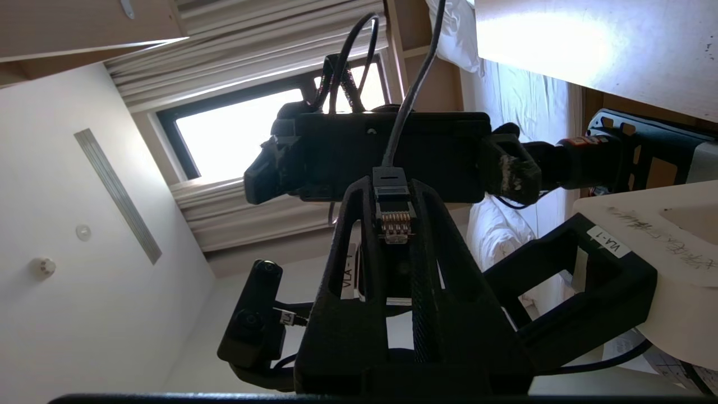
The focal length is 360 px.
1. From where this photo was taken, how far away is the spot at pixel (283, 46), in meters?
The spot at pixel (283, 46) sits about 2.479 meters away.
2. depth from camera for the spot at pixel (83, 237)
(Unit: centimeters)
Roughly 186.8 centimeters from the viewpoint.
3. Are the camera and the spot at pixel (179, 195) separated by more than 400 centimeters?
no
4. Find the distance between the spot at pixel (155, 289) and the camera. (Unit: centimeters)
The camera is 231.8 centimeters from the spot at pixel (155, 289).
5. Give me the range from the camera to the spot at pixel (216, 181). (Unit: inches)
I'd estimate 110.6 inches.
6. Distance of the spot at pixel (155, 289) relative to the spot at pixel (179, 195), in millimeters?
My estimate is 772 millimeters.
